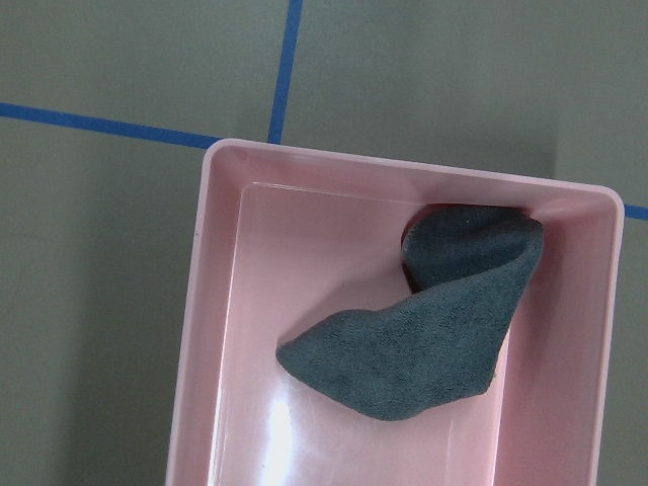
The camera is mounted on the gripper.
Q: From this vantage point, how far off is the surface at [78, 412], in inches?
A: 13.6 inches.
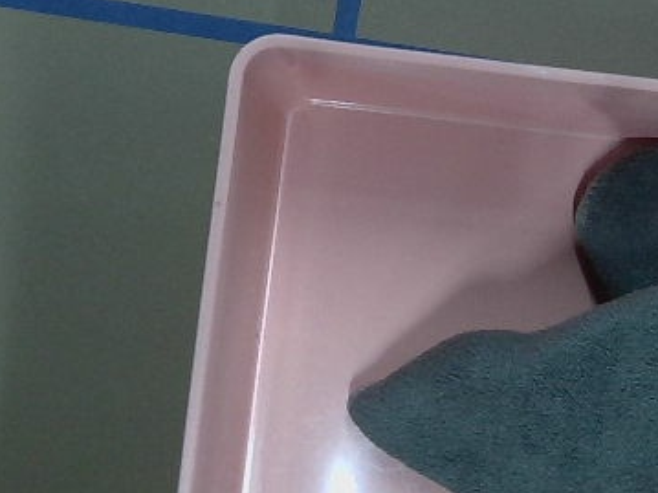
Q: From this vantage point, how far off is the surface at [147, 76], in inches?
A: 14.3 inches.
